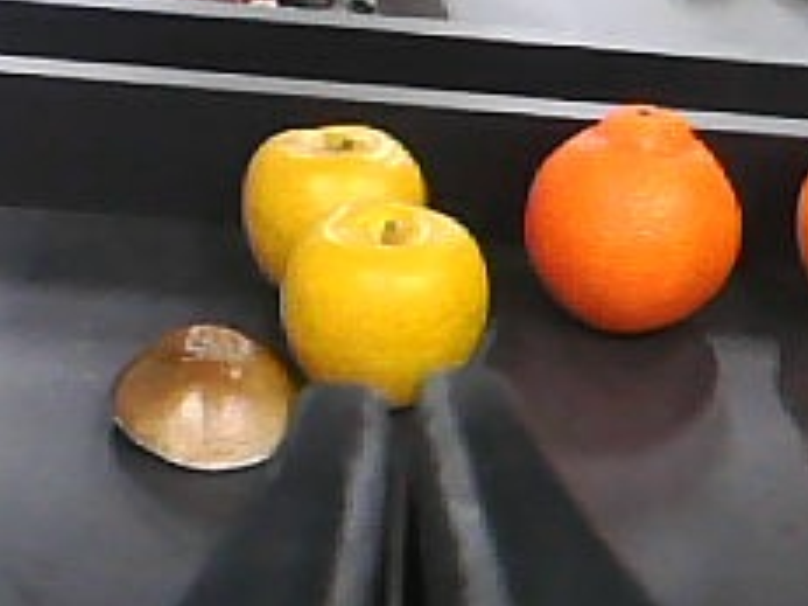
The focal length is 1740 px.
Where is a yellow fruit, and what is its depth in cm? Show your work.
Pixel: (383, 303)
Edges: (286, 268), (484, 328)
Size in pixels = sqrt((484 - 286)**2 + (328 - 268)**2) = 207 px
True size ~ 7.8 cm
Distance from the camera = focal length * true size / size in pixels = 1740 * 7.8 / 207 = 65.6 cm
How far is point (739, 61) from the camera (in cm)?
91.1
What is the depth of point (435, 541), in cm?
9.7
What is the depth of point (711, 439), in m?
0.67
